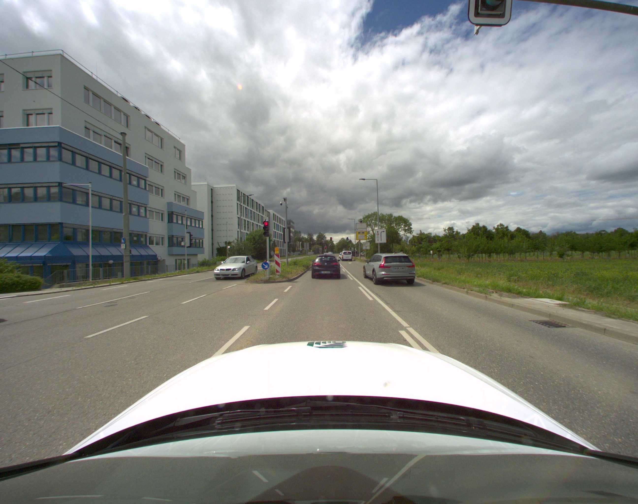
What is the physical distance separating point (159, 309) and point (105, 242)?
27268 mm

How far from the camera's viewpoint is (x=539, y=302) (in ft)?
20.5

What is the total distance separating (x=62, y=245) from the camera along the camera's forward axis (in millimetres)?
21699

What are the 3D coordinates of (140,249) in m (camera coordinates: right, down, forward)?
(-23.09, -0.16, 30.10)

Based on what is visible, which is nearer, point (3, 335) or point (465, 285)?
point (3, 335)

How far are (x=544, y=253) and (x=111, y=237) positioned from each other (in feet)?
228

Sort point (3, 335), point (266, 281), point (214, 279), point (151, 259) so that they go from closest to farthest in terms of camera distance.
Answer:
point (3, 335) → point (266, 281) → point (214, 279) → point (151, 259)

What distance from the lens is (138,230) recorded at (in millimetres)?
30256

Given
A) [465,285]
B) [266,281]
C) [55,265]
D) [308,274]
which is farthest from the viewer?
[55,265]

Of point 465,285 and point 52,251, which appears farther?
point 52,251

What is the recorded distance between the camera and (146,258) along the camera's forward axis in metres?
30.0

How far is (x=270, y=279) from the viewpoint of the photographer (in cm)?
1220

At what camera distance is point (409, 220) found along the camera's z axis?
64382 mm

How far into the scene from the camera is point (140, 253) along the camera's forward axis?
96.5ft

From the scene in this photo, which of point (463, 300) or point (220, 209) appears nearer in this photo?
point (463, 300)

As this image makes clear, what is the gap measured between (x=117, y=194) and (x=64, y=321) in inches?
1134

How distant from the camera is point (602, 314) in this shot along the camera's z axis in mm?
4956

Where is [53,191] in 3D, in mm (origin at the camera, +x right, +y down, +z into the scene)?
(-24718, -5302, 21846)

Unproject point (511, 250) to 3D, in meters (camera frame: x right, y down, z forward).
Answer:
(28.42, 0.02, 36.16)

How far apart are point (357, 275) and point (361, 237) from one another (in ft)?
112

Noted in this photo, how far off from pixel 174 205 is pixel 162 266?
9.56 meters

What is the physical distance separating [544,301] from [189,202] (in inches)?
1898

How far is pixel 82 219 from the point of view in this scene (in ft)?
77.3
